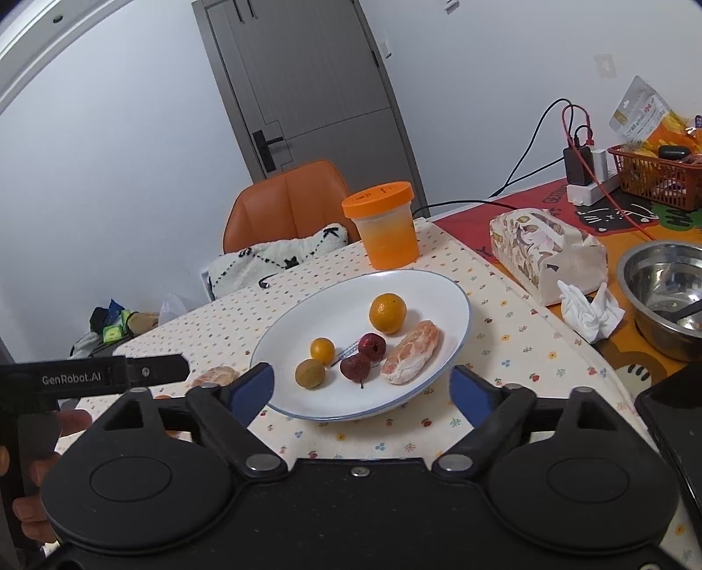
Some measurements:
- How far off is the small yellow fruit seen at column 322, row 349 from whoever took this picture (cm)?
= 31.1
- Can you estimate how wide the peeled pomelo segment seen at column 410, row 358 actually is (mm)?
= 29
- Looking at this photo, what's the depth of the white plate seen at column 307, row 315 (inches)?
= 14.4
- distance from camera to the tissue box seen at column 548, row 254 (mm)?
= 264
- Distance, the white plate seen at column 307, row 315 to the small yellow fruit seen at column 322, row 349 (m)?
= 0.067
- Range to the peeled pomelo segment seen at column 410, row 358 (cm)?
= 25.6
